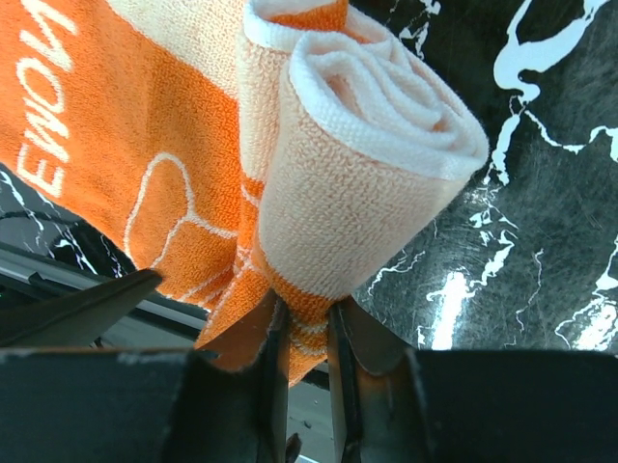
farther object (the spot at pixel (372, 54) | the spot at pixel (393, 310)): The spot at pixel (393, 310).
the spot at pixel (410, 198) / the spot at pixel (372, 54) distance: 4 centimeters.
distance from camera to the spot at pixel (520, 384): 3 centimeters.
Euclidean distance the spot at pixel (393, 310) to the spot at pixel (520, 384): 17 centimeters.
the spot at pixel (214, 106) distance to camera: 13 centimeters.
